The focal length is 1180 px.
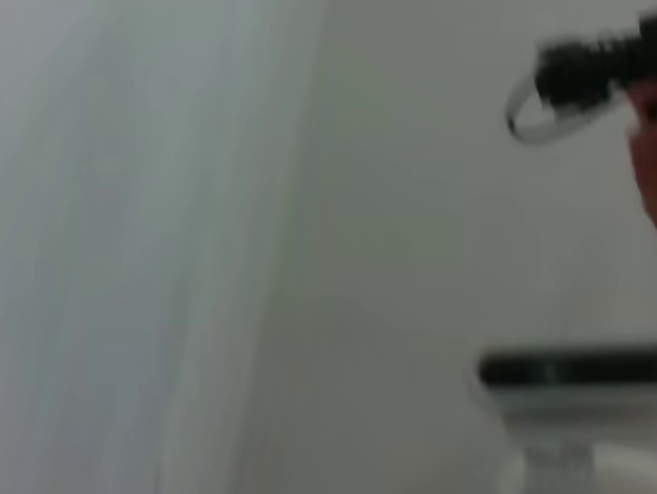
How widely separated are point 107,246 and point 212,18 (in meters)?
0.317

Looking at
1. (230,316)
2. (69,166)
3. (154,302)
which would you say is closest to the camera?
(69,166)

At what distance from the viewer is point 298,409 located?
5.213 feet

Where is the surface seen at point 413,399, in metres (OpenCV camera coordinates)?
(0.109, 0.200, 1.574)

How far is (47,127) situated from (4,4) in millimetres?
118

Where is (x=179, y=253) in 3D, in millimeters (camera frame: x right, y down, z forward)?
(-157, 7, 1246)

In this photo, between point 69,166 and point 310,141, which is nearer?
point 69,166

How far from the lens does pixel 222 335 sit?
1.445 metres

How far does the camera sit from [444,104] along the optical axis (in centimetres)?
165.4

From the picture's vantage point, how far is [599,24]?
165.0 centimetres

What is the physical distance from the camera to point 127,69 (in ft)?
3.394

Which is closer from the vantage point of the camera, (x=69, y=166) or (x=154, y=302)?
(x=69, y=166)

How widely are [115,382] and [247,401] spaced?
497 mm

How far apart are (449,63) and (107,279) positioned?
30.09 inches

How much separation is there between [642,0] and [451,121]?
29.5 centimetres

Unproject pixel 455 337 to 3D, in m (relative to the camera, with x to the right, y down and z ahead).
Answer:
(0.166, 0.119, 1.585)

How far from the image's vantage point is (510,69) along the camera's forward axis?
1.652m

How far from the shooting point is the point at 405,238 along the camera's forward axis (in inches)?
63.83

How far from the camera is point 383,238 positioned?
162.4 cm

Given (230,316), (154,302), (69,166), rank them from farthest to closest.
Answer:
(230,316), (154,302), (69,166)

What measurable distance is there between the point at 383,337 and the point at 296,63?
38.5 centimetres

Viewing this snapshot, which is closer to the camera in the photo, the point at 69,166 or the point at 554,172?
the point at 69,166

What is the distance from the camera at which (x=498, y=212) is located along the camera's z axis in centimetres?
161.3
